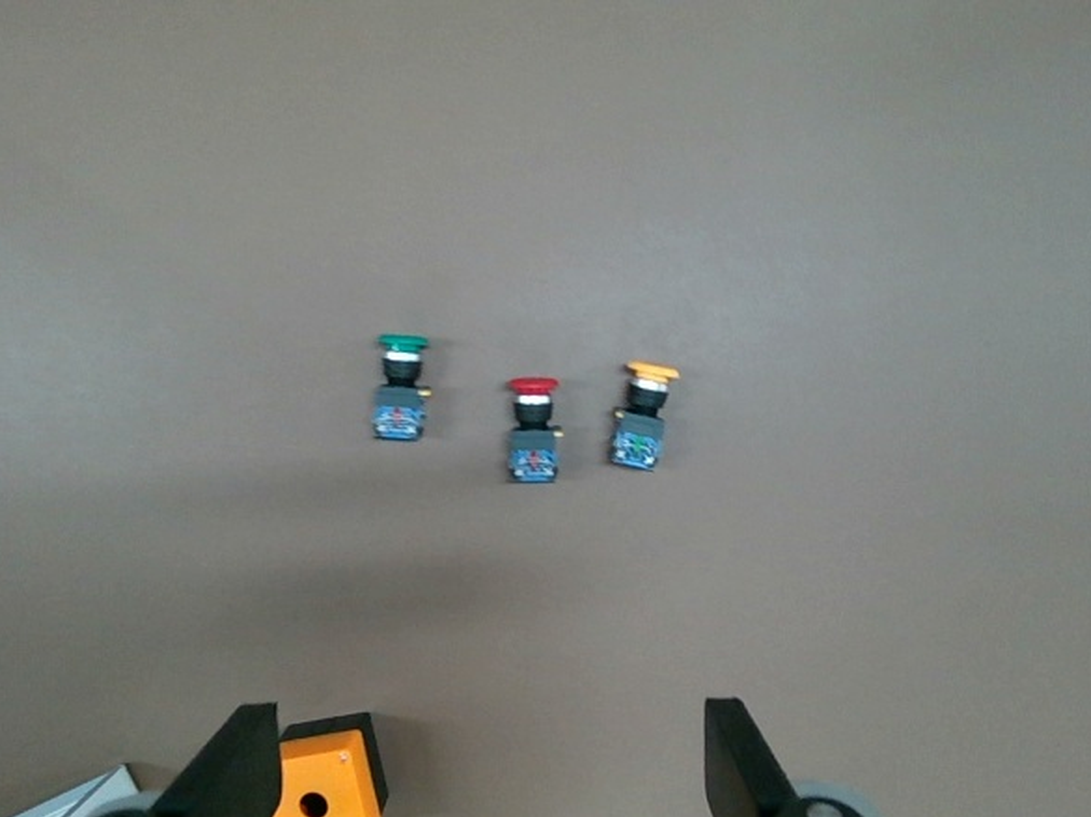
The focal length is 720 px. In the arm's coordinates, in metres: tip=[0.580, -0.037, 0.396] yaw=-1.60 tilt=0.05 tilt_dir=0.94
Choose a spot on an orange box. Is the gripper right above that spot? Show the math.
Orange box: at (327, 786)
Spot straight below the gripper: (542, 485)
Error right in the picture ≈ -0.162 m
Error up in the picture ≈ -0.217 m
Picture right, in the arm's axes = (cos(yaw), sin(yaw)) = (cos(-1.60), sin(-1.60)) = (-0.029, -1.000)
Picture up, in the arm's axes = (-sin(yaw), cos(yaw)) = (1.000, -0.029)
Move = error right × picture right + error up × picture up = -0.162 × (-0.029, -1.000) + (-0.217) × (1.000, -0.029) = (-0.212, 0.168) m
Target = tip + move = (0.580, -0.037) + (-0.212, 0.168) = (0.368, 0.131) m
Distance to move = √((-0.212)² + 0.168²) = 0.270 m
Lined up (within 0.02 m)? 0.270 ≥ 0.02, so no
